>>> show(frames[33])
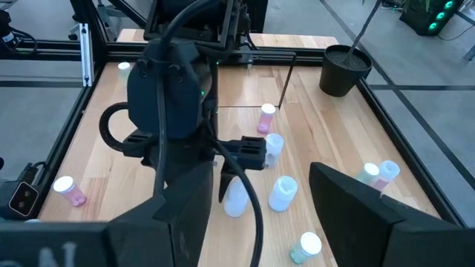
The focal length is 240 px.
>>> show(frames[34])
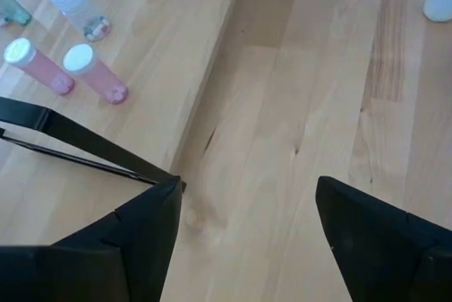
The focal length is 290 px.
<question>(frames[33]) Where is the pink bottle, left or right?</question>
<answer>Left.</answer>
